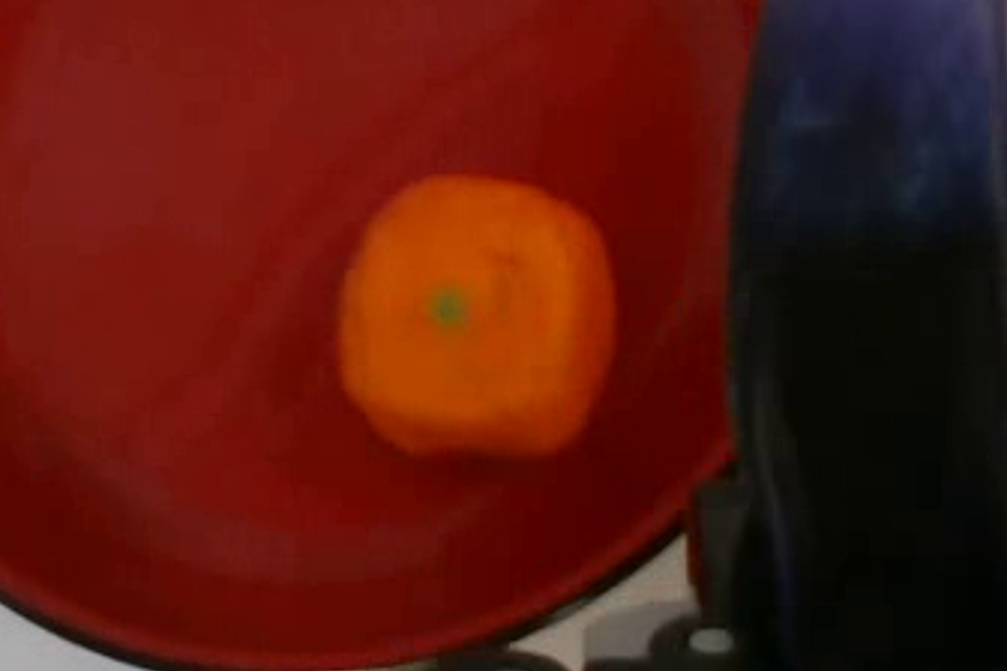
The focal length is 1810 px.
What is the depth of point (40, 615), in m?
0.393
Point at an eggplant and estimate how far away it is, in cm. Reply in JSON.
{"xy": [888, 304], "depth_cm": 15.0}
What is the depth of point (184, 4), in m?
0.445
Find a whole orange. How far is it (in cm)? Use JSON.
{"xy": [475, 316], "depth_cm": 37.5}
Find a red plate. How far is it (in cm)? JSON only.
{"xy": [52, 151], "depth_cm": 44.3}
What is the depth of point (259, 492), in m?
0.421
